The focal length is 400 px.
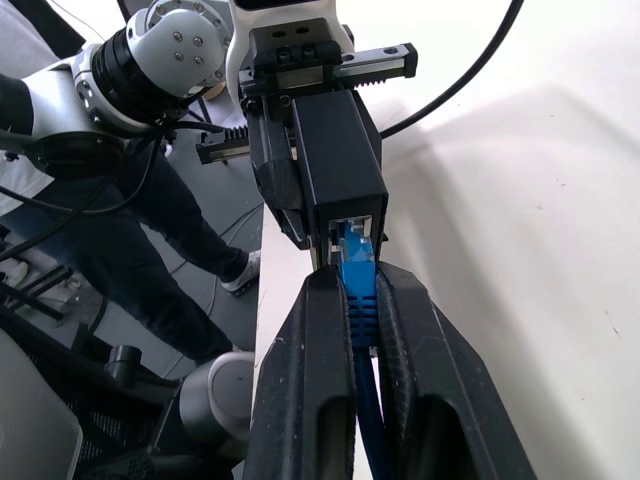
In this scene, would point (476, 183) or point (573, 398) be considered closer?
point (573, 398)

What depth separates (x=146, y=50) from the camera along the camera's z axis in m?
0.224

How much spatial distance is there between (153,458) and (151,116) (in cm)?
27.7

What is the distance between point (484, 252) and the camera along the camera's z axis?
0.733 ft

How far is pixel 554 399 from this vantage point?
16.7 centimetres

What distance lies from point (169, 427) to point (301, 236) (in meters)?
0.317

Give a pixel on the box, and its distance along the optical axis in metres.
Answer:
(340, 159), 0.111 metres

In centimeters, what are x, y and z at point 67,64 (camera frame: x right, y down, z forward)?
(-16.4, -11.6, 25.9)

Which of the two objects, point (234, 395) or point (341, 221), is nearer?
point (341, 221)

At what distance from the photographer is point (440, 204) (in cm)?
25.9

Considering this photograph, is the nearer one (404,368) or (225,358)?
(404,368)

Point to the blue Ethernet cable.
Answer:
(358, 300)

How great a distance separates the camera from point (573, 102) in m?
0.262

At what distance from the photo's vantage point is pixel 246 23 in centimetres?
16.5

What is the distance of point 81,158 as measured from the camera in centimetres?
26.7

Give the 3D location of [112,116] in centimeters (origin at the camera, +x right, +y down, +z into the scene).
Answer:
(-13.5, -8.3, 26.3)

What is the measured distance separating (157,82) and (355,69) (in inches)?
5.62

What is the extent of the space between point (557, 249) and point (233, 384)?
0.933ft

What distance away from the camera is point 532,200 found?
23.0cm
